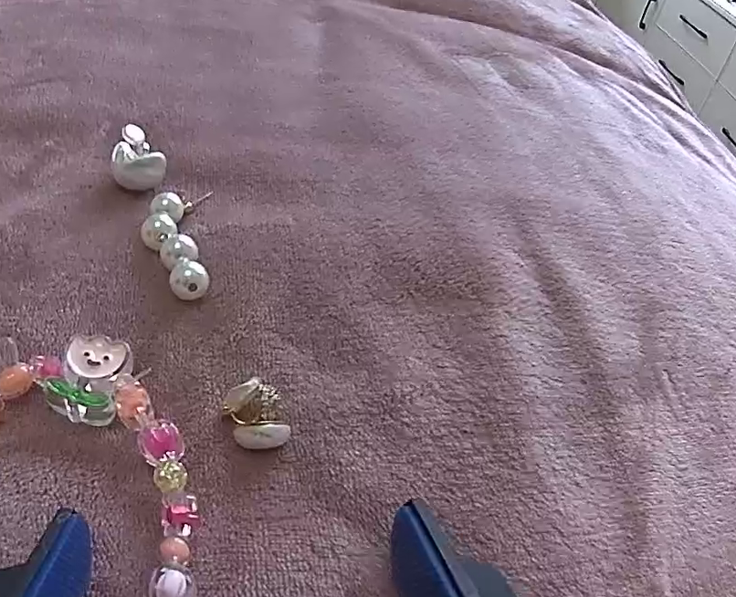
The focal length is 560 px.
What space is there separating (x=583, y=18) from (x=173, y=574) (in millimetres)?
590

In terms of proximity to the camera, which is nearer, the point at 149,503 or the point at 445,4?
the point at 149,503

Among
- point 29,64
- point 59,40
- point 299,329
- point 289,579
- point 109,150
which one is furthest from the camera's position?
point 59,40

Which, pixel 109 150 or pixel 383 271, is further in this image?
pixel 109 150

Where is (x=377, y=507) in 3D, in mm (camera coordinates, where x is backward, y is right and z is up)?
(-126, 3, -49)

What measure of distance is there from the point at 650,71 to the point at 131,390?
550 mm

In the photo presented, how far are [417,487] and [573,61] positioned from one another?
37.4 cm

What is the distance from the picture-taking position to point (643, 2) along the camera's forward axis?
1501 millimetres

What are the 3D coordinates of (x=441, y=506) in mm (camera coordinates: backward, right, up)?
(-129, 19, -49)

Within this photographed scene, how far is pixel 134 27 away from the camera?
0.283m

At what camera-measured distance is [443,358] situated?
15.8 centimetres

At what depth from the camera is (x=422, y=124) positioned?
0.251 metres

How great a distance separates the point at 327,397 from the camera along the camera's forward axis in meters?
0.144

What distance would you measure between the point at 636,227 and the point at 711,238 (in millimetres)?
67

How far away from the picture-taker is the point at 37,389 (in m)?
0.127

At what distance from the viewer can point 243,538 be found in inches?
4.54

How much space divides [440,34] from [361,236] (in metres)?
0.233

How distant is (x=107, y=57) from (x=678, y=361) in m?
0.295

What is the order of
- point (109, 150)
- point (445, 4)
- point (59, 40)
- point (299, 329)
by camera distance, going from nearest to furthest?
1. point (299, 329)
2. point (109, 150)
3. point (59, 40)
4. point (445, 4)

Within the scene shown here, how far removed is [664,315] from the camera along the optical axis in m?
0.197

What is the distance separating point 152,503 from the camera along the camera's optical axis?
0.382 ft

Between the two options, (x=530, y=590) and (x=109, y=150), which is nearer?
(x=530, y=590)

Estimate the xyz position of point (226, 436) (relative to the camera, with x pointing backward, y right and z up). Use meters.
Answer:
(-0.132, -0.035, -0.034)
